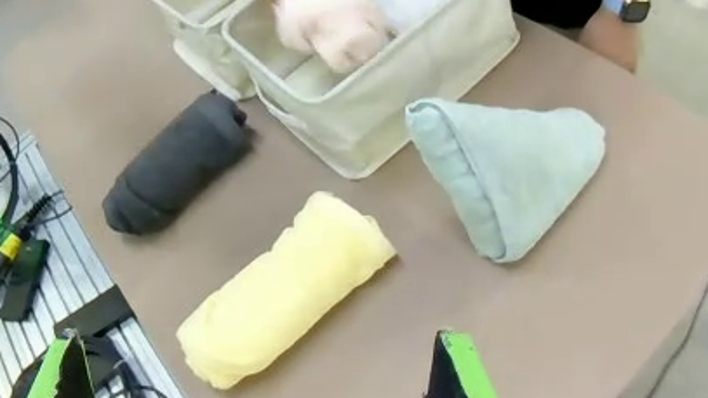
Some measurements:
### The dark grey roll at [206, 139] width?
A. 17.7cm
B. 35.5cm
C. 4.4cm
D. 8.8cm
D. 8.8cm

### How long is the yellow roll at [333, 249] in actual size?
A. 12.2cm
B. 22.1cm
B. 22.1cm

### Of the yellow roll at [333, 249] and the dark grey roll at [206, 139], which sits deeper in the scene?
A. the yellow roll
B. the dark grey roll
B. the dark grey roll

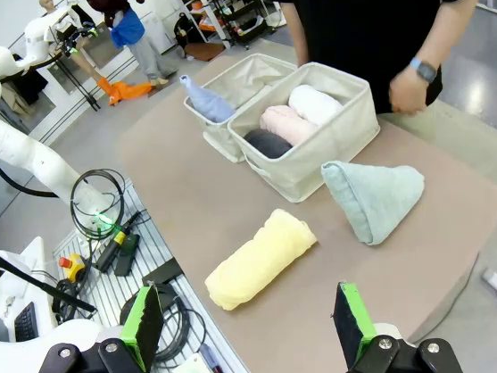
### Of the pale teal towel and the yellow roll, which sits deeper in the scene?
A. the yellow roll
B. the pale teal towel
A. the yellow roll

